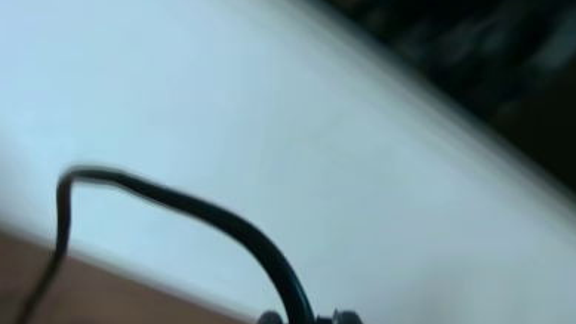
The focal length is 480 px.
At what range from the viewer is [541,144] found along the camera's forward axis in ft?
2.072

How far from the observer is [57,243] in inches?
21.49

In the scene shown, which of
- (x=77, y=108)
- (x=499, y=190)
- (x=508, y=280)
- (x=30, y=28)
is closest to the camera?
(x=30, y=28)

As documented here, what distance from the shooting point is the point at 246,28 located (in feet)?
1.391

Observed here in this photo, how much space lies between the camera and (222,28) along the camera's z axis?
1.390 feet

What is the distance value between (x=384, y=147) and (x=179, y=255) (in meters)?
0.279

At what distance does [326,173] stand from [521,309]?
40.5 centimetres

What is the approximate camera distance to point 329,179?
528 mm

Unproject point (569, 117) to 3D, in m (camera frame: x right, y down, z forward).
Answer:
(0.369, -0.058, 0.611)

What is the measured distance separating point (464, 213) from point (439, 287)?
0.447ft

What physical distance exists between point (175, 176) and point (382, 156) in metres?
0.222

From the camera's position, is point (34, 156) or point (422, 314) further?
point (422, 314)

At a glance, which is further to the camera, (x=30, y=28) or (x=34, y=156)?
(x=34, y=156)

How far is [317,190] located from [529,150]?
12.23 inches

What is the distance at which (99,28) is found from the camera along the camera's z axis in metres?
0.421

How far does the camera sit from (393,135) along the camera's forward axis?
49.6cm

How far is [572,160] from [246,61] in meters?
0.485

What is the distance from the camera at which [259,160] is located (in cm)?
50.9

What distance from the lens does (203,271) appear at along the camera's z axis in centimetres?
61.0

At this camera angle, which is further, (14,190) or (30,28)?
(14,190)

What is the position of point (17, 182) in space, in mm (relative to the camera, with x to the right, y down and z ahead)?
(-284, 22, 516)

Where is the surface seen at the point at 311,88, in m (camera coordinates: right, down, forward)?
(0.023, -0.071, 0.460)

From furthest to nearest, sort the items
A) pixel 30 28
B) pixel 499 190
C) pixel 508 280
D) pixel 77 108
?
1. pixel 508 280
2. pixel 499 190
3. pixel 77 108
4. pixel 30 28
